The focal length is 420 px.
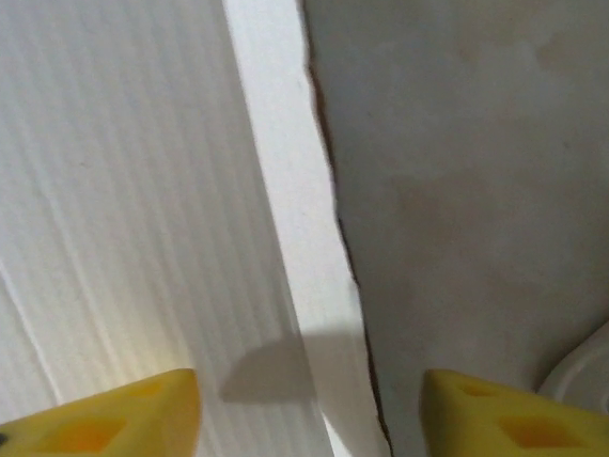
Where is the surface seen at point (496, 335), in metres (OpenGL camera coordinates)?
(0.051, -0.029, -0.111)

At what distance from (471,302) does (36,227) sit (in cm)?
10.7

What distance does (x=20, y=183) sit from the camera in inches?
3.69

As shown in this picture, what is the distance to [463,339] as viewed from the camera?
11.0cm

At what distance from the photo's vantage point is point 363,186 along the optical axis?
0.323ft

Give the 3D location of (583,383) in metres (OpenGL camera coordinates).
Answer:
(0.065, -0.036, -0.096)

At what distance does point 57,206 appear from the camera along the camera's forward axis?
96mm

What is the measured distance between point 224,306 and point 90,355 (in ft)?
0.120

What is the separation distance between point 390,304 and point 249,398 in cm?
4.5

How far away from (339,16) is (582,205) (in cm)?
7.4

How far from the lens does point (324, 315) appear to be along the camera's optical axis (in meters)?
0.106

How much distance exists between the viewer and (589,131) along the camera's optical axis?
0.098m

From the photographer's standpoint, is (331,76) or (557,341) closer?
(331,76)

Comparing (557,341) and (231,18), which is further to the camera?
(557,341)

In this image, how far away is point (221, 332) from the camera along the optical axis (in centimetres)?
10.6

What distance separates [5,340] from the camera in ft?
0.339

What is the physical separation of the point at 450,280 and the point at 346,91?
53 mm

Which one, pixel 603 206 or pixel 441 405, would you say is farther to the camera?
pixel 603 206

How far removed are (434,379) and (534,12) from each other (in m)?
0.081

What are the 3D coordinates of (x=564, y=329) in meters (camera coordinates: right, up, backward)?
(0.070, -0.027, -0.111)

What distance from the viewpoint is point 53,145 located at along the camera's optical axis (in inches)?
3.63
